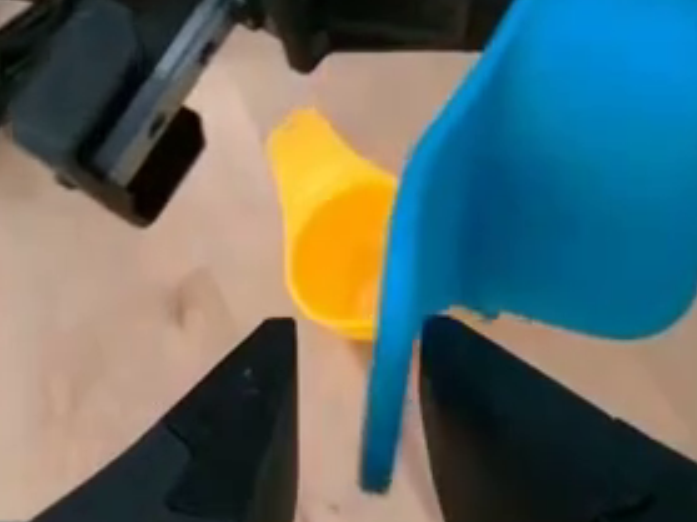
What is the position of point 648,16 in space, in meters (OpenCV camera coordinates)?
(0.046, -0.038, 0.126)

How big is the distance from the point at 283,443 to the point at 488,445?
0.072ft

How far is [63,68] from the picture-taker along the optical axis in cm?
15.8

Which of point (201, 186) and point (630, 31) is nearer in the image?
point (630, 31)

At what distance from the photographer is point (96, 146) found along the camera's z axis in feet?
0.54

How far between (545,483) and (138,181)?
14.5 cm

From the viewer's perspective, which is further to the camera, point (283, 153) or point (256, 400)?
point (283, 153)

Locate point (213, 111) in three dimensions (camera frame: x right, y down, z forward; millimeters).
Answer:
(-77, -85, 449)

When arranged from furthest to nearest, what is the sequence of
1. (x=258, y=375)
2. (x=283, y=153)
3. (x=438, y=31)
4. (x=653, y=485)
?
(x=283, y=153)
(x=438, y=31)
(x=258, y=375)
(x=653, y=485)

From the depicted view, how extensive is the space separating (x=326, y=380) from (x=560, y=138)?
0.758 feet

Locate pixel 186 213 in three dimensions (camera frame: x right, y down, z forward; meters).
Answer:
(-0.086, -0.025, 0.422)

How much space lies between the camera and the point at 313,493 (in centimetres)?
32.2

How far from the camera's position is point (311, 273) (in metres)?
0.34

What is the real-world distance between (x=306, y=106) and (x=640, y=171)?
0.31 m

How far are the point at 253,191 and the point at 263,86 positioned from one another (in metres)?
0.07

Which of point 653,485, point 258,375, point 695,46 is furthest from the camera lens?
point 695,46

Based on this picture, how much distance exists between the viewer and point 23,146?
0.16 meters

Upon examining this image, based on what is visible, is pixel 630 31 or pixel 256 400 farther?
pixel 630 31

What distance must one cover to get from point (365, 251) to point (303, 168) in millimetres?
47

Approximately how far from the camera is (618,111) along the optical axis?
0.406ft

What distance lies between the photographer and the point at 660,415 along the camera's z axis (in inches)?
11.13

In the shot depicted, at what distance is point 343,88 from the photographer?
0.41m

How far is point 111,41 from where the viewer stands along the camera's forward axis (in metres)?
0.16
